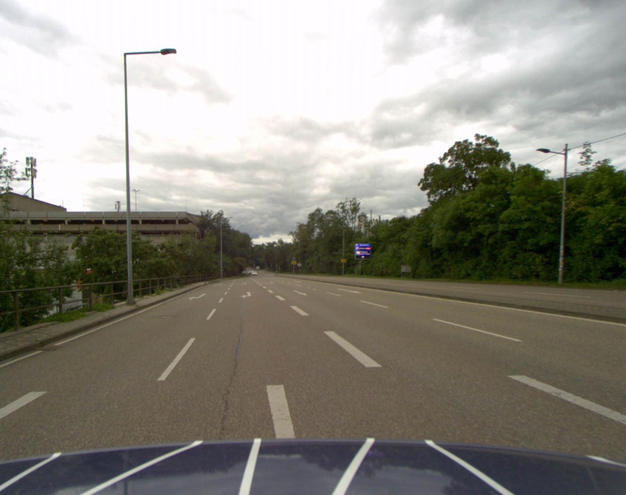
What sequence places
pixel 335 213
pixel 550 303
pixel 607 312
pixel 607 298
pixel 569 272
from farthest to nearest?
pixel 335 213, pixel 569 272, pixel 607 298, pixel 550 303, pixel 607 312

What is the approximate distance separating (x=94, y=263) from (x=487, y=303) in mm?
24823

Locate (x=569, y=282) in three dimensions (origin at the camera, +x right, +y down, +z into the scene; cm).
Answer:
(1466, 215, 2223)

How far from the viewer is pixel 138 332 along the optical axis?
8716 mm

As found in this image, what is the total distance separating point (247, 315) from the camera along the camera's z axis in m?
11.8

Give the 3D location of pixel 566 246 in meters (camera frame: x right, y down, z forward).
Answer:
(14.56, 0.06, 22.53)

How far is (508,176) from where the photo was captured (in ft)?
85.6

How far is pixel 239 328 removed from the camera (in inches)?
364

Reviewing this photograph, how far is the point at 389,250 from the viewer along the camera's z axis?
143ft

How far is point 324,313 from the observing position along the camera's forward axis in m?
12.5

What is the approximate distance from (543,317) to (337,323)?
233 inches

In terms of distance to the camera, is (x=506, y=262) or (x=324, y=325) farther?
(x=506, y=262)

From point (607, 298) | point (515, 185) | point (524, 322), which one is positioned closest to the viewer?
point (524, 322)

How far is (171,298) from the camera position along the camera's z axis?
1903cm

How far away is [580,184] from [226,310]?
21594 millimetres

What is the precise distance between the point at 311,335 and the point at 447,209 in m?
25.5

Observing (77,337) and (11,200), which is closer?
(11,200)

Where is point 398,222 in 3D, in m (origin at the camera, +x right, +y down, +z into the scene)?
(11.24, -3.27, 48.84)

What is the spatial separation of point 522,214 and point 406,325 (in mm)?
19356

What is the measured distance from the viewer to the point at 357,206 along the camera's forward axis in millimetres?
67346

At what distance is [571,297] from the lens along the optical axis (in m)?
16.6

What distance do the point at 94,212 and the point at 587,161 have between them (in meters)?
77.0

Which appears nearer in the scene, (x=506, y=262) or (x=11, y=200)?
(x=11, y=200)
